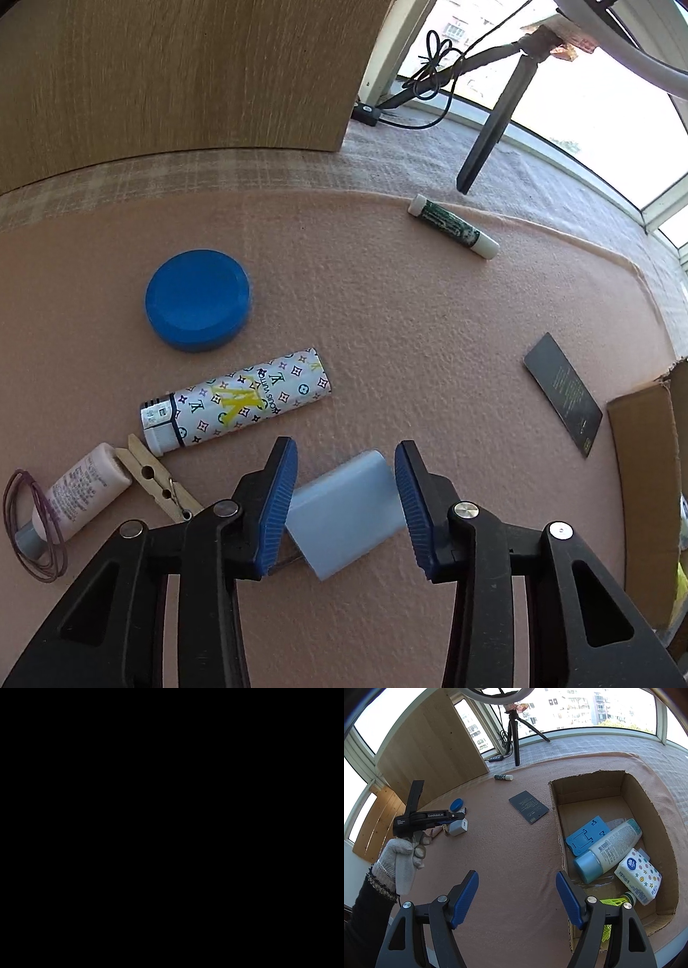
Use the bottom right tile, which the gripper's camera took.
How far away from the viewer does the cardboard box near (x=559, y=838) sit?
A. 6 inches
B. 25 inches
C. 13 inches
A. 6 inches
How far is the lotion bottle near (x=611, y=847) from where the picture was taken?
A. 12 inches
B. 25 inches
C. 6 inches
C. 6 inches
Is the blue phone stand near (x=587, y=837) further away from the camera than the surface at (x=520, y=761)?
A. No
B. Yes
A. No
